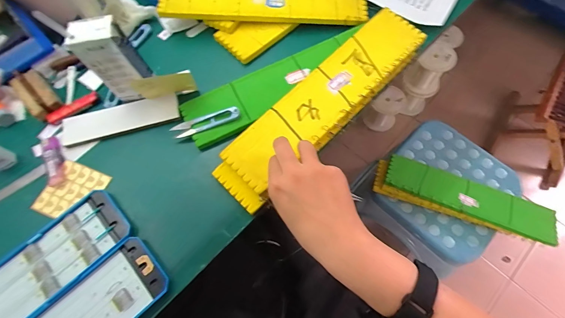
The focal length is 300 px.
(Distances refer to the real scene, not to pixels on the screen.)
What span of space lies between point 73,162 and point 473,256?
2.528 feet

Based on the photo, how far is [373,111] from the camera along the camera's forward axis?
1246 millimetres

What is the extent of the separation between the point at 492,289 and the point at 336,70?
1.087m

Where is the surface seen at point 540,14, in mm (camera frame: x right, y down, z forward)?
(1279, -718, 1486)

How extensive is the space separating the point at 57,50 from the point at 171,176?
28.4cm

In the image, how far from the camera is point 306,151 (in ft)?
1.162

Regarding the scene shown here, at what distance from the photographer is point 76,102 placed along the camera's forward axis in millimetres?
447

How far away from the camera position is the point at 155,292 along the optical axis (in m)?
0.357

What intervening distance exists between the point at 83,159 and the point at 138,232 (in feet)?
0.464

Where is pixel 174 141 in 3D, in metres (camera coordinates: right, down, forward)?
(-0.157, -0.025, 0.436)

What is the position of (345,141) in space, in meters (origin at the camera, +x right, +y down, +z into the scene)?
(0.316, -0.089, 1.495)

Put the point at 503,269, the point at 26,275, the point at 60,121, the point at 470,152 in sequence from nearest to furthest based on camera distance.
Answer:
the point at 26,275, the point at 60,121, the point at 470,152, the point at 503,269

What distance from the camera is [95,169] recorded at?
1.420ft

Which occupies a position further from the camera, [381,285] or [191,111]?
[191,111]

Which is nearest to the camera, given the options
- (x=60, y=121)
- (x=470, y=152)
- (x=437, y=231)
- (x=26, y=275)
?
(x=26, y=275)

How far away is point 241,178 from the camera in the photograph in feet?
1.287

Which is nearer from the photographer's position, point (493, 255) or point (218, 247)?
point (218, 247)

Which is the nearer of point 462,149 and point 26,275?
point 26,275

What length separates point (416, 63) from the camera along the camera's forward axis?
3.819 ft

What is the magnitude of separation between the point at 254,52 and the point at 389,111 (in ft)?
2.886

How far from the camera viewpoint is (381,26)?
0.461 meters

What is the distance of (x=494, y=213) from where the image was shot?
0.629 meters

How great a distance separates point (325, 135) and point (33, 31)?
1.403ft
